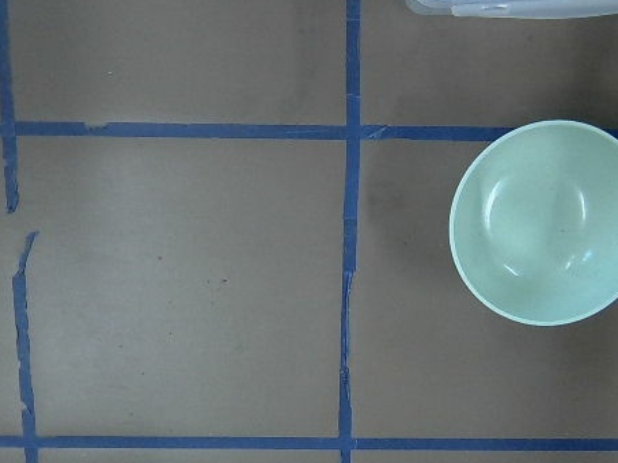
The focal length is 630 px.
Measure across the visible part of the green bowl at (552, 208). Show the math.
True span ~ 13.4 cm
Edge pixels: (552, 121), (552, 325)
Apparent span = 325 - 121 = 204 px
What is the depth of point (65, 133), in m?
0.45
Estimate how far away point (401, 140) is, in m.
0.46
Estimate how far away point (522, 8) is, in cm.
37.3
